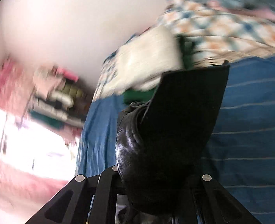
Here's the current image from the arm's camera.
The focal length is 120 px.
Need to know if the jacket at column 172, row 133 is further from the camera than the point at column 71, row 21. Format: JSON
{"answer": false}

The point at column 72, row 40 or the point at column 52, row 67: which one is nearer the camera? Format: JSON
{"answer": "point at column 72, row 40"}

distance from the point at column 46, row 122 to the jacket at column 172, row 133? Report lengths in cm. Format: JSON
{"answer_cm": 188.6}

